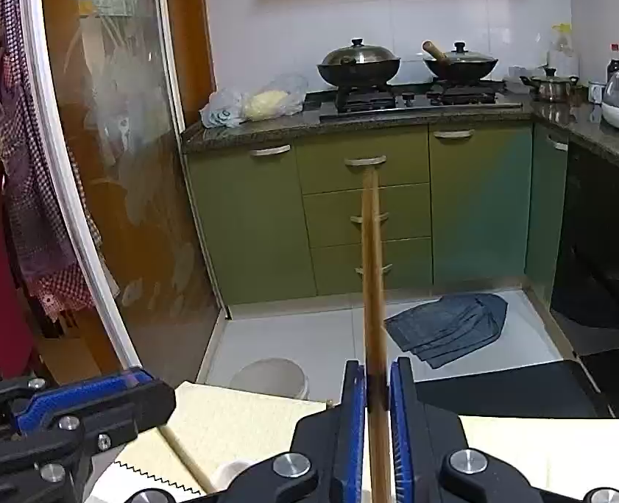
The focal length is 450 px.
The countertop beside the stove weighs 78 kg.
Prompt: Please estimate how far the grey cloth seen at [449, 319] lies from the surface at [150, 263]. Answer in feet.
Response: 3.7

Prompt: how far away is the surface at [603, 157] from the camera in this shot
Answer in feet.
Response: 3.2

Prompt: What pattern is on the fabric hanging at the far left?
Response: A checked pattern

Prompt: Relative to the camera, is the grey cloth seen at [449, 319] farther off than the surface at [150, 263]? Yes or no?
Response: Yes

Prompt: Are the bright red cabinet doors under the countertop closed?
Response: They're closed, but green, not red

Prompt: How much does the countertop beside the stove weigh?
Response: 78 kg

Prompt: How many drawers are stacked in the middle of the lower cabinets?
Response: There are three drawers in the stack.

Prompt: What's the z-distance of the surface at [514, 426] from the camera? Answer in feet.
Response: 1.3

